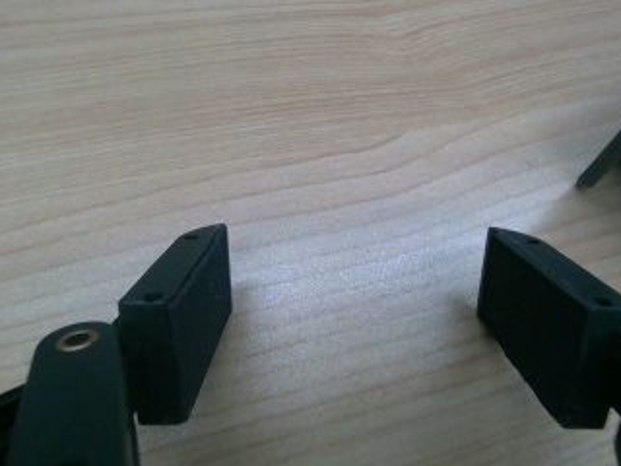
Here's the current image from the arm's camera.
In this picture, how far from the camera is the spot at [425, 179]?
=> 5.1 inches
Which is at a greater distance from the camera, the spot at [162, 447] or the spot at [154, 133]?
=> the spot at [154, 133]
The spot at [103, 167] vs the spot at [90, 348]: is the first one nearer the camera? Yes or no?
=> no
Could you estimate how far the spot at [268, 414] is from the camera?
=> 3.8 inches
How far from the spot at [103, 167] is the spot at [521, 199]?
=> 5.0 inches
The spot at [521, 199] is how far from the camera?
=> 4.9 inches
